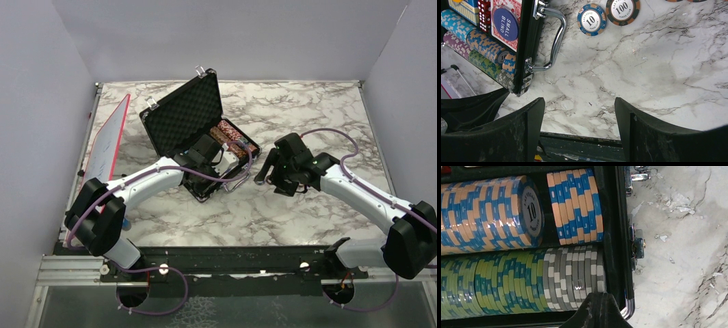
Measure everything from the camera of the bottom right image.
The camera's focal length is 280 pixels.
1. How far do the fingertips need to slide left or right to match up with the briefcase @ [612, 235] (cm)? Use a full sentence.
Compared with the fingertips, the briefcase @ [612, 235] sits off to the side by 0.6 centimetres to the right.
